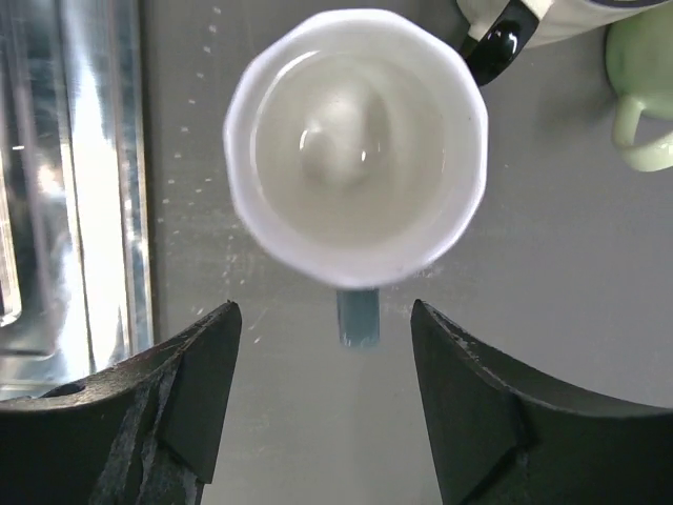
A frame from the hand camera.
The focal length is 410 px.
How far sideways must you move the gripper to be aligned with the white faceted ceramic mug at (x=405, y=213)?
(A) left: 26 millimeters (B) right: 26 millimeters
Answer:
(B)
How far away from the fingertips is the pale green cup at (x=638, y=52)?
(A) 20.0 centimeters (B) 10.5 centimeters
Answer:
(A)
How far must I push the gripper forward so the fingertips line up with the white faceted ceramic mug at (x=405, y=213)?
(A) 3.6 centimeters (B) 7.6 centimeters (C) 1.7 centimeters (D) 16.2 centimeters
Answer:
(C)
